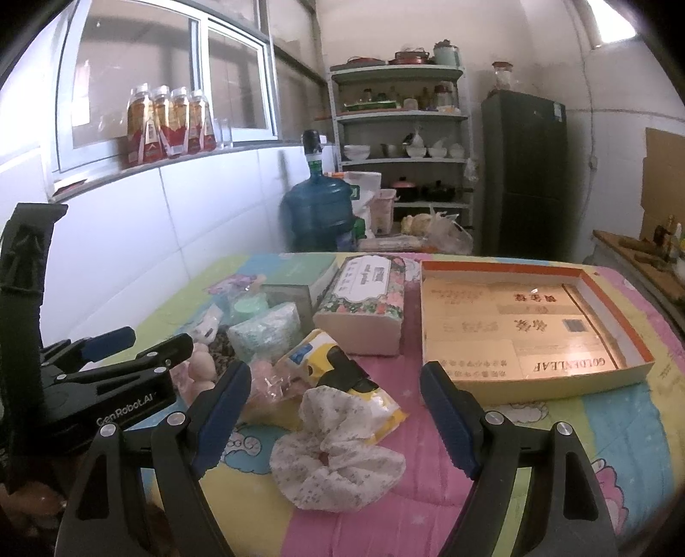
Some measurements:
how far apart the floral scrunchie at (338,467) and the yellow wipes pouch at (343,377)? 0.071 m.
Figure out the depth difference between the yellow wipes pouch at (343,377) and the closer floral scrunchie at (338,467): 0.058 m.
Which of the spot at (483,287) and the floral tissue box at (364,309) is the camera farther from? The spot at (483,287).
